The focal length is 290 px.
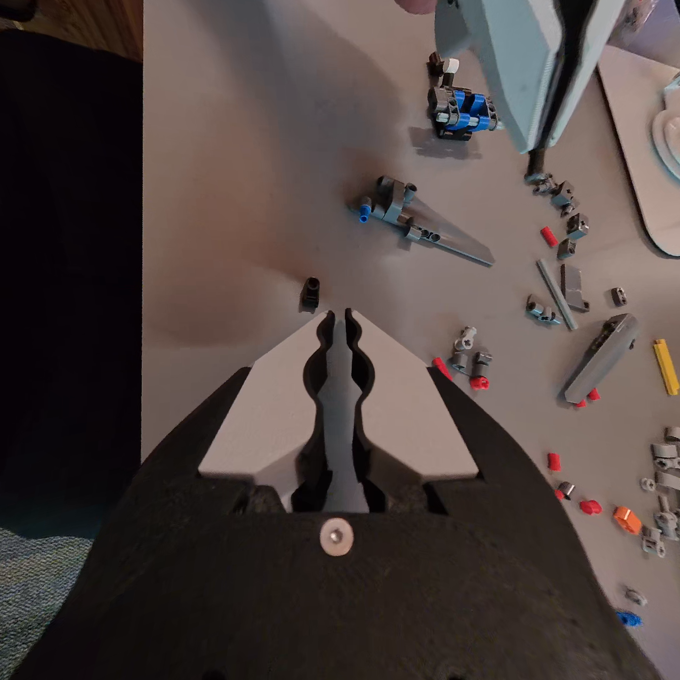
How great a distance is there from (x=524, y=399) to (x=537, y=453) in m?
0.033

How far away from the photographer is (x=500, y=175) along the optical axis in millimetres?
216

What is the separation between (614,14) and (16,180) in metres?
0.354

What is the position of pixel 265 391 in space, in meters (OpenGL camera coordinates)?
(-0.022, -0.015, -0.084)

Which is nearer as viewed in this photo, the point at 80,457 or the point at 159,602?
the point at 159,602

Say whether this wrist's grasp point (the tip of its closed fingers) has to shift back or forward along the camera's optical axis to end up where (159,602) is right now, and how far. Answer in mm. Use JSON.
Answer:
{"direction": "back", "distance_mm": 110}

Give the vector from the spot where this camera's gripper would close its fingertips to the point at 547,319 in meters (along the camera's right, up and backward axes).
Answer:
(0.142, -0.001, -0.043)

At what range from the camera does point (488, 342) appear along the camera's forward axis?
184 mm

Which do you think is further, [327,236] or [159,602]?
[327,236]

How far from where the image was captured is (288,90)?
178 mm

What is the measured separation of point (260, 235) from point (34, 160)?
0.770 ft

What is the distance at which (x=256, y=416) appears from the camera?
0.252 feet

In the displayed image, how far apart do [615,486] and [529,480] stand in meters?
0.202

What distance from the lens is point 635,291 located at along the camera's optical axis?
9.21 inches

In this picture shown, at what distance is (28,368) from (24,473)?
9.2cm

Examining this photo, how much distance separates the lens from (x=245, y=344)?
14.3 cm

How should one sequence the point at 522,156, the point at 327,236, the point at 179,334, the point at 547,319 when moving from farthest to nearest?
the point at 522,156 > the point at 547,319 > the point at 327,236 > the point at 179,334

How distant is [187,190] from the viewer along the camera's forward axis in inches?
5.88

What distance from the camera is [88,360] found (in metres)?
0.247

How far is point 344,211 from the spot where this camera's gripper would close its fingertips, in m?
0.066

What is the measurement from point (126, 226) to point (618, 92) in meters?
0.485

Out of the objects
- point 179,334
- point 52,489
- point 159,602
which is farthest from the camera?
point 52,489

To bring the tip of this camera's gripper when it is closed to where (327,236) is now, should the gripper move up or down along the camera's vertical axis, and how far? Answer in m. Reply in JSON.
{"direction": "up", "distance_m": 0.046}

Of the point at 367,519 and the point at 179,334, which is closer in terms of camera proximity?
the point at 367,519

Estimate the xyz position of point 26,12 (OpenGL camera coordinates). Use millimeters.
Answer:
(-331, 347, -302)

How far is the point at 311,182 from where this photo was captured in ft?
0.560

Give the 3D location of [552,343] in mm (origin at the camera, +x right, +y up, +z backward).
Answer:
(148, -2, -199)
